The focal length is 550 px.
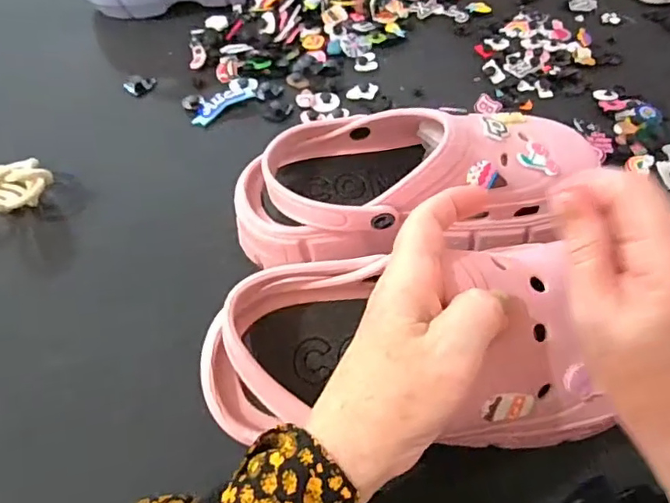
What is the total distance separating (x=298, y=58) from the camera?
57.8cm

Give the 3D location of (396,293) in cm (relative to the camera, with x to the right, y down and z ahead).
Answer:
(2.7, 1.7, 22.9)

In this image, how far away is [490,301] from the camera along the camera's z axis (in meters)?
0.228

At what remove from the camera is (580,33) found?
59.3 centimetres

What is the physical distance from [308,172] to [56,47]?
0.653 meters

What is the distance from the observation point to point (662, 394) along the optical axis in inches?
8.46

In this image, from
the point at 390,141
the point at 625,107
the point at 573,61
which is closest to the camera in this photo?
the point at 390,141

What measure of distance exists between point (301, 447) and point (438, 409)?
55 millimetres

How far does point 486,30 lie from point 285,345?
0.471m

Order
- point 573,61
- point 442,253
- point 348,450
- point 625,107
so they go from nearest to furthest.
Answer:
point 348,450, point 442,253, point 625,107, point 573,61

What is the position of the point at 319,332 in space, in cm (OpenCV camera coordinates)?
(-0.6, 4.3, 30.6)

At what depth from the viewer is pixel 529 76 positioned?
0.547m

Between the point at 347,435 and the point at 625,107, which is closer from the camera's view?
the point at 347,435

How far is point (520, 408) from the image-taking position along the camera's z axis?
0.855 feet

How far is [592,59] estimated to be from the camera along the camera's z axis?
558 mm

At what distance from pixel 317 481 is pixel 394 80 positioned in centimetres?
43.9

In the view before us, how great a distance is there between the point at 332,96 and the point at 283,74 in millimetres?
62

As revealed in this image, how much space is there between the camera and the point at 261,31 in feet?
1.923

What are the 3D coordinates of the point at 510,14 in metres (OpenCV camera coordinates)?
(0.213, -0.287, 0.624)

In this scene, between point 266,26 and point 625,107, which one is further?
point 266,26

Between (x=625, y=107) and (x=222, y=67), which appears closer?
(x=625, y=107)

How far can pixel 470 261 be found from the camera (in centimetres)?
26.6

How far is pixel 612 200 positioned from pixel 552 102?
360mm
